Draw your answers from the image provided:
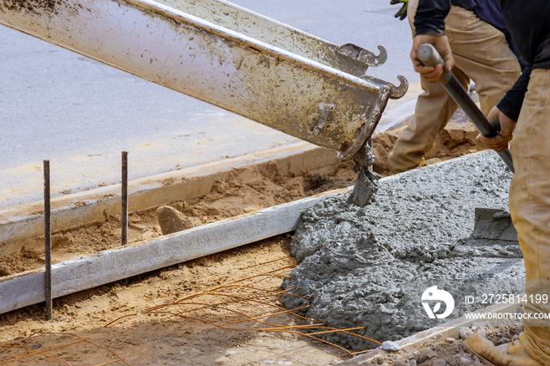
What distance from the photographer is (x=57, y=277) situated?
695 centimetres

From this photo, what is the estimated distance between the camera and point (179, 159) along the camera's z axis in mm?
11748

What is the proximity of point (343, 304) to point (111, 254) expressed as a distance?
4.56 feet

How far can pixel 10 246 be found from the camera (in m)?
7.95

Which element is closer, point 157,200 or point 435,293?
point 435,293

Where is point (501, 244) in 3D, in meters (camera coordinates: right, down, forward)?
(1.37, 0.37, 7.75)

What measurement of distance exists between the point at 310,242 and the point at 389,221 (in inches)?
21.2

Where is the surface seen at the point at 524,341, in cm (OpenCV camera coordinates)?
(105, 67, 540)

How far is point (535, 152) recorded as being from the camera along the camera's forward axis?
495cm

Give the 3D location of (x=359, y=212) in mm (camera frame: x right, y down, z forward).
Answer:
(577, 202, 8720)

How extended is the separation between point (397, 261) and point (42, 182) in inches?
152

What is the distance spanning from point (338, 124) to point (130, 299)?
162 cm

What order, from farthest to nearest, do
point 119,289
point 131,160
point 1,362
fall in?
point 131,160 → point 119,289 → point 1,362

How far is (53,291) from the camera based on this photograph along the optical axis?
6.96m

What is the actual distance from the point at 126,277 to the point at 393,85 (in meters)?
1.95

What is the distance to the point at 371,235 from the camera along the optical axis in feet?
25.9

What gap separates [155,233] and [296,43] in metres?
1.63

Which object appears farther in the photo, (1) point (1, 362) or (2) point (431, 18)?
(1) point (1, 362)

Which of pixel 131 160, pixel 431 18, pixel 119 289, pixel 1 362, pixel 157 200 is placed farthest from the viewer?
pixel 131 160

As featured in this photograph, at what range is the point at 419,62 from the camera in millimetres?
5082

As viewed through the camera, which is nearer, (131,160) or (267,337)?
(267,337)

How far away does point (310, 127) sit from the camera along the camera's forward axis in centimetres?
701

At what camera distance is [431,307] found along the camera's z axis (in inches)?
260
